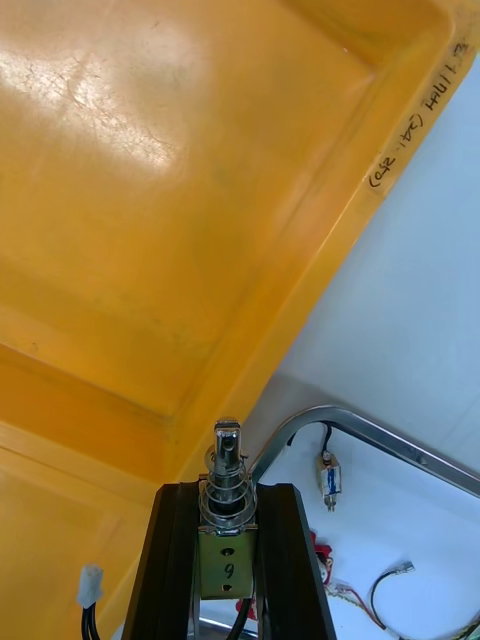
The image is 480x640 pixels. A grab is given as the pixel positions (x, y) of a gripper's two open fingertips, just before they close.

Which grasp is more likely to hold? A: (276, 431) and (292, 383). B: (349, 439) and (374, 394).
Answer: B

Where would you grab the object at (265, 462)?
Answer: [[358, 443], [375, 397]]

